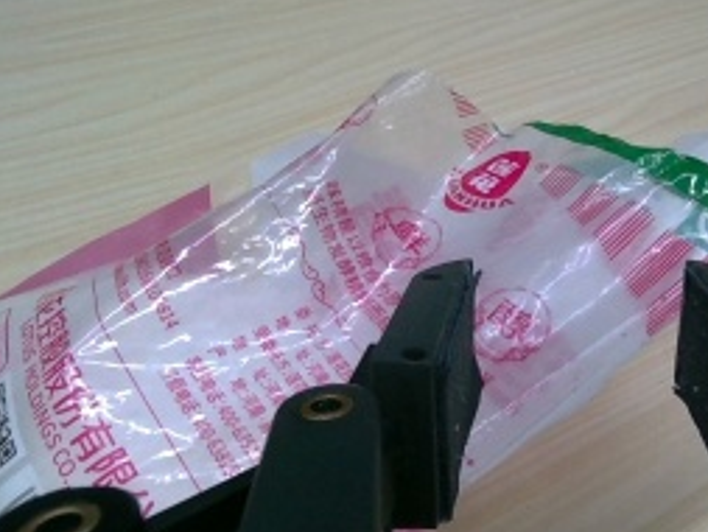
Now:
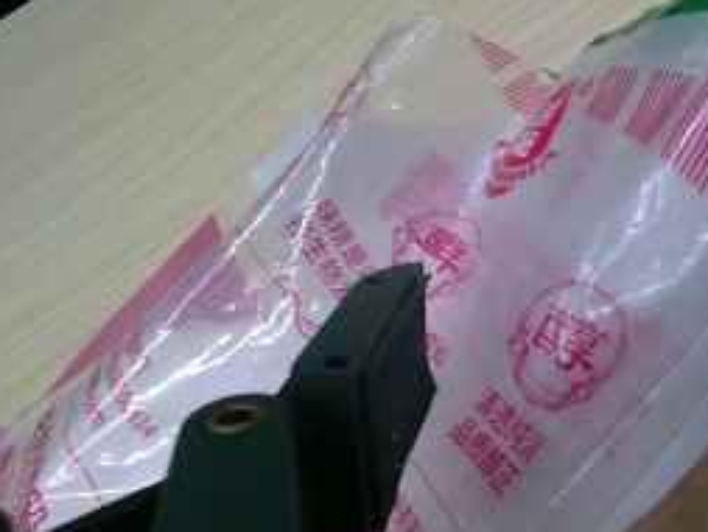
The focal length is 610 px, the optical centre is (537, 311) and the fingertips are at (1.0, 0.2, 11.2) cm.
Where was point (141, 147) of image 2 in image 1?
[80, 99]
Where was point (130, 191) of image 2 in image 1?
[63, 137]
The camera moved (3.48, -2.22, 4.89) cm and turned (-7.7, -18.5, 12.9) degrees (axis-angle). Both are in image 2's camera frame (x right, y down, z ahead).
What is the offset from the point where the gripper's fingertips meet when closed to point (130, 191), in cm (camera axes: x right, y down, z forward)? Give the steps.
Same point in image 1: (63, 137)
Lens distortion: small
Without the rotation = (63, 137) rotated by (7.7, 18.5, -12.9) degrees = (282, 160)
Shift in x = 282 - 130 = 152 px
Pixels from centre = 282 - 537 = -255 px
Depth = (focal length × move right - pixels from centre × move ahead) / shift = (610 × 3.48 - (-255) × 4.89) / 152 = (2122.8 - (-1246.95)) / 152 = 3369.75 / 152 = 22.2 cm
Right of the camera ≈ -15.0 cm
Down from the camera ≈ -4.4 cm
Offset = (right, down, depth) - fingertips = (-15.0, -4.4, 22.2) - (1.0, 0.2, 11.2) = (-16.0, -4.6, 11.0) cm
If I closed now, would that point be between the fingertips? no
